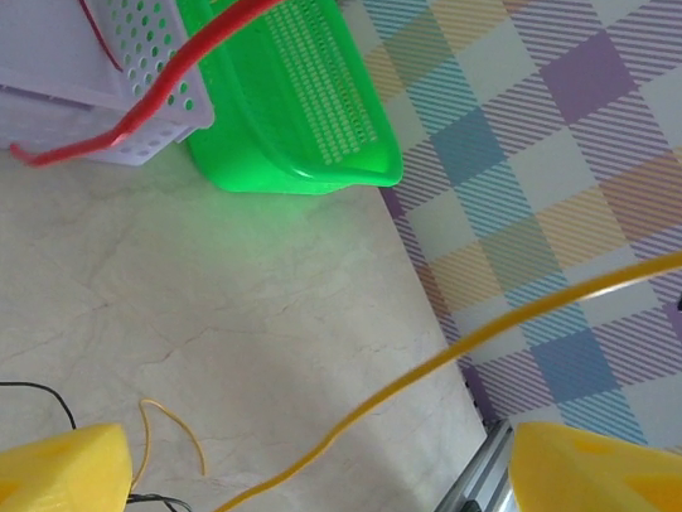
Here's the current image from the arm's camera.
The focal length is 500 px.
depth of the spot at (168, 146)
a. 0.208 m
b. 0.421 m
b
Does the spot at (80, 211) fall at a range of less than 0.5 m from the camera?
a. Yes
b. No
a
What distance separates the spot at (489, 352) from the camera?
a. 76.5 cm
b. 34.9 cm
a
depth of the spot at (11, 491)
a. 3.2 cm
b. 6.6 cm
b
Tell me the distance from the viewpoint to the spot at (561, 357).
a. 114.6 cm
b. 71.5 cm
b
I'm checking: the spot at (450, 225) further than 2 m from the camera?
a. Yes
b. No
b
